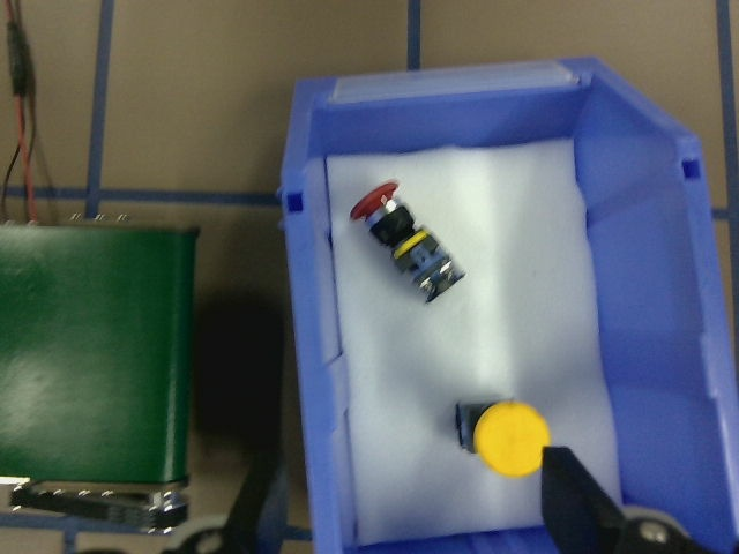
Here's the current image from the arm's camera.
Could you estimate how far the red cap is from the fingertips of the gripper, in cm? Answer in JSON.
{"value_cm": 22.9}
